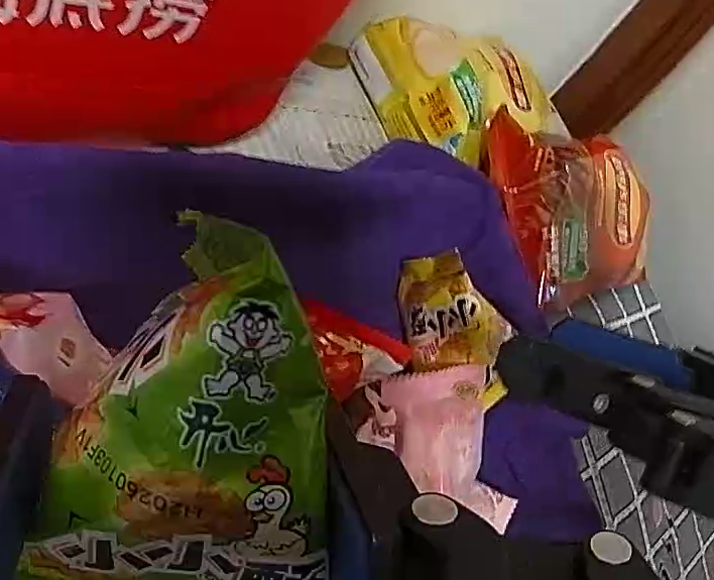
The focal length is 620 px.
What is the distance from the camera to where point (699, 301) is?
60.6cm

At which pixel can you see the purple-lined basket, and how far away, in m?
[18, 199], 0.195 m

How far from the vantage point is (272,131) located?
0.33 meters

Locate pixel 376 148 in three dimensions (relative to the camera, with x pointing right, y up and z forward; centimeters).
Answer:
(1.4, 8.5, 37.6)

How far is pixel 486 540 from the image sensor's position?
0.08 metres

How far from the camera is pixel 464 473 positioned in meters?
0.26

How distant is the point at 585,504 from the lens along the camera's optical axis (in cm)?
28.5

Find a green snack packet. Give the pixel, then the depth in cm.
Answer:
(195, 441), 8.5 cm

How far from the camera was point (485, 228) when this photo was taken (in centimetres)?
33.0

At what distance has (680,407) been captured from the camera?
0.487 feet

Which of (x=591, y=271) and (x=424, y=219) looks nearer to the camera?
(x=424, y=219)

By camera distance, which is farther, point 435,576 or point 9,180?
point 9,180

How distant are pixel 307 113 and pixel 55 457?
296 mm

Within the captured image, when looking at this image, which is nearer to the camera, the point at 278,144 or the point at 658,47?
the point at 278,144

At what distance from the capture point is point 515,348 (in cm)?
18.9

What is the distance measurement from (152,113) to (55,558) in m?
0.20

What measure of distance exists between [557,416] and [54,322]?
24.3 cm

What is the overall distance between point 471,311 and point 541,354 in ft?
0.27

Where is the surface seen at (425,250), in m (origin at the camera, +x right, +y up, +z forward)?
(0.036, 0.020, 0.322)
